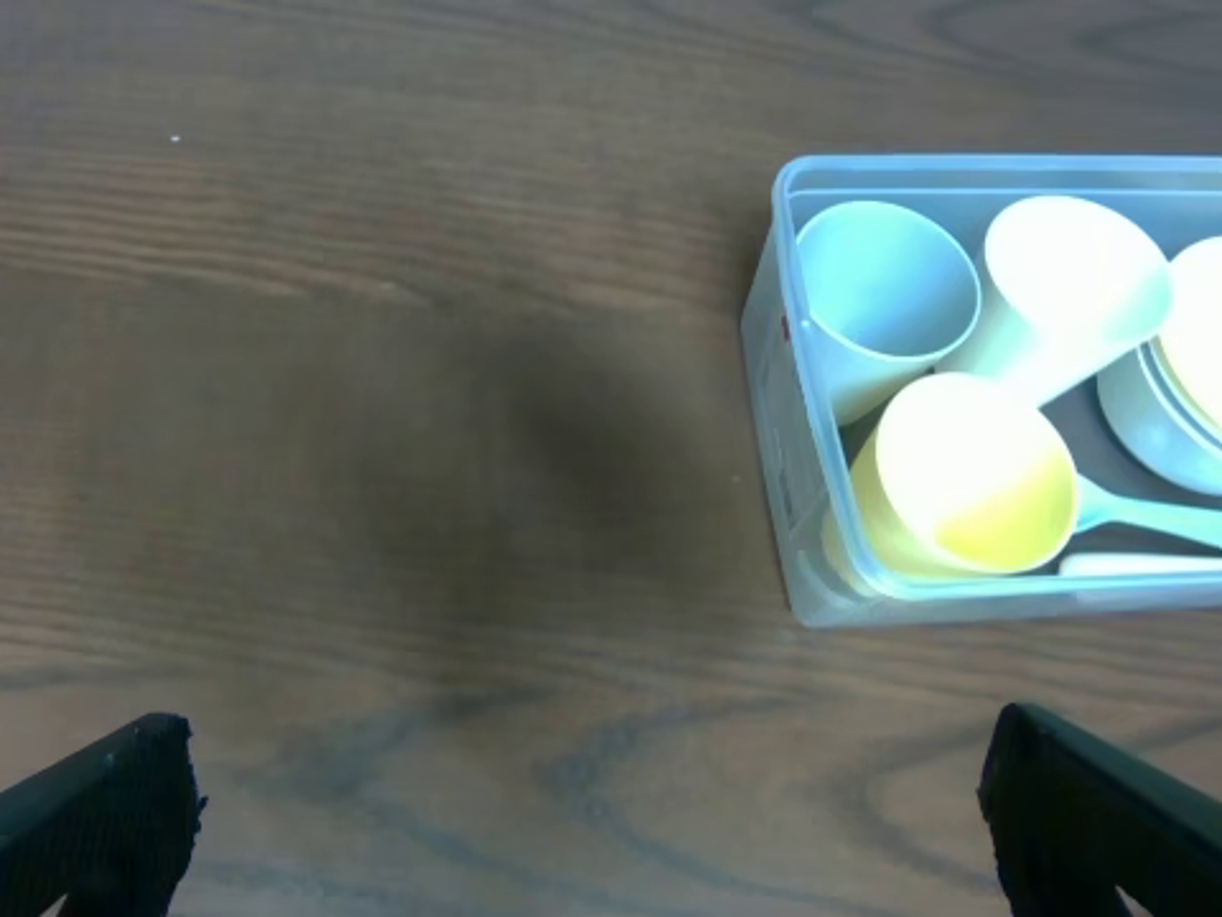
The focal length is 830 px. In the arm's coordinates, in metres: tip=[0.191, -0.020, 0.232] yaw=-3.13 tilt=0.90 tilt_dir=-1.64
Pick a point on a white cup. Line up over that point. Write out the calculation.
White cup: pixel (1080, 284)
Spot straight below the gripper: (501, 818)
Offset right in the image ≈ 0.225 m
Offset up in the image ≈ 0.199 m
Image right, in the arm's axes = (cos(yaw), sin(yaw)) = (cos(-3.13), sin(-3.13)) = (-1.000, -0.012)
Image up, in the arm's axes = (-sin(yaw), cos(yaw)) = (0.012, -1.000)
Move = offset right · image right + offset up · image up = 0.225 · (-1.000, -0.012) + 0.199 · (0.012, -1.000) = (-0.223, -0.202) m
Goal = tip + move = (0.191, -0.020) + (-0.223, -0.202) = (-0.032, -0.222) m
Length of the move = √((-0.223)² + (-0.202)²) = 0.301 m
Already lined up (within 0.02 m)? 0.301 ≥ 0.02, so no
